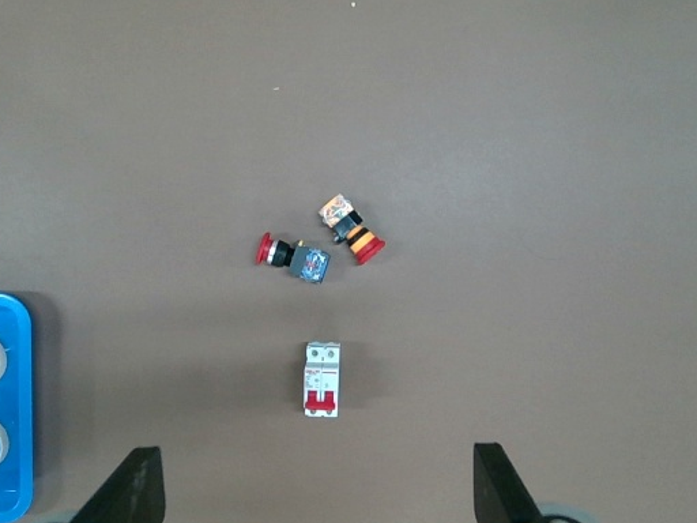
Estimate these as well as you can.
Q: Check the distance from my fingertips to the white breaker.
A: 39.0 cm
